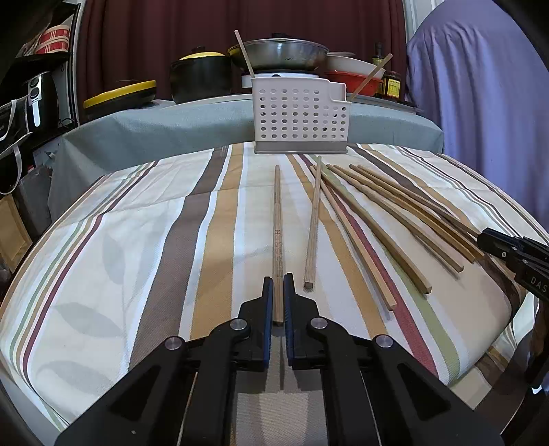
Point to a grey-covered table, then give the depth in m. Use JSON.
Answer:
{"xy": [154, 130], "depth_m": 0.434}

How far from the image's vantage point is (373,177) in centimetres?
27.7

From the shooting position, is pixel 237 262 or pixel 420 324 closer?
pixel 420 324

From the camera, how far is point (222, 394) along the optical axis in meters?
0.04

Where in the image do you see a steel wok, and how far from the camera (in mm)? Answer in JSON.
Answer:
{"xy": [280, 53], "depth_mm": 419}

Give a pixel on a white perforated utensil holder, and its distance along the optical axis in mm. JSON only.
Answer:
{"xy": [298, 116], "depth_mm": 334}

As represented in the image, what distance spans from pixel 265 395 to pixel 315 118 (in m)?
0.39

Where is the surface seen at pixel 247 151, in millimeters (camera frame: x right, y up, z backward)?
(-59, 155, -389)

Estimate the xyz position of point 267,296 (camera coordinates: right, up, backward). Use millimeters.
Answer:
(-5, -31, -97)

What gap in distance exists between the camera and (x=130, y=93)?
17.05 inches

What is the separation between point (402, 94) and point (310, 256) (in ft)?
3.61

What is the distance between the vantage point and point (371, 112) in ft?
1.62

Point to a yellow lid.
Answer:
[203,55]

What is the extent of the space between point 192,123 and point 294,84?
0.28m

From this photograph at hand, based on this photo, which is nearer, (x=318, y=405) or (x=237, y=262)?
(x=318, y=405)

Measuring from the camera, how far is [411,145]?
0.54 metres

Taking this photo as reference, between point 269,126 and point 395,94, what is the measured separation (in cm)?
60.0

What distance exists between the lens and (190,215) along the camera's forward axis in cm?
20.1

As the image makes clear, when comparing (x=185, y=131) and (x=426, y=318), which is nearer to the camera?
(x=426, y=318)

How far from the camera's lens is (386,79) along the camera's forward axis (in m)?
0.55

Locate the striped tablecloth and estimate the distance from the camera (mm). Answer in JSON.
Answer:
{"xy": [137, 240], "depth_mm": 170}

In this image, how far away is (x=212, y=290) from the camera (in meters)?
0.13
